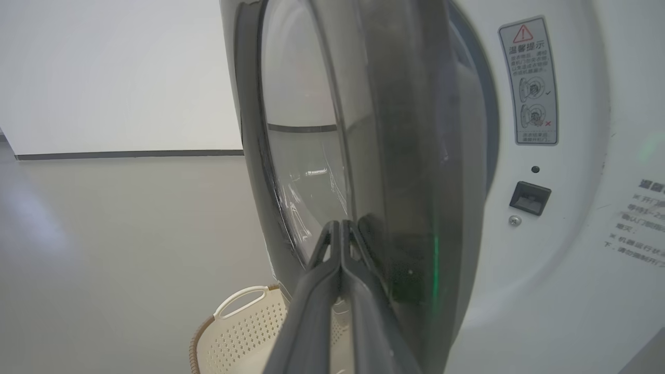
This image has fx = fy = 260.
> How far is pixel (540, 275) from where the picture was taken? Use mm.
173
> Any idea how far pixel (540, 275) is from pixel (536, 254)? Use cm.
1.4
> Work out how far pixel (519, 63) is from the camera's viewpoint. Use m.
0.154
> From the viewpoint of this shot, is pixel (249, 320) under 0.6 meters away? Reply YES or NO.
YES.
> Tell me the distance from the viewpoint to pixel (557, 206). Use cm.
16.0
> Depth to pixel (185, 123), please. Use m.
1.629
